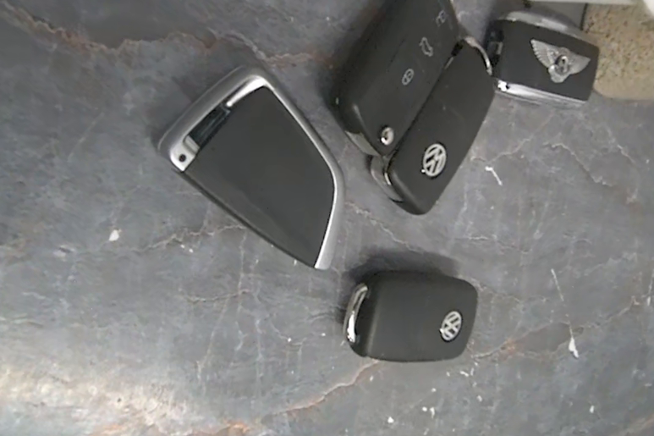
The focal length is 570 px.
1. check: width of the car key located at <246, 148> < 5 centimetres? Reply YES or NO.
YES
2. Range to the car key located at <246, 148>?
About 7.0 inches.
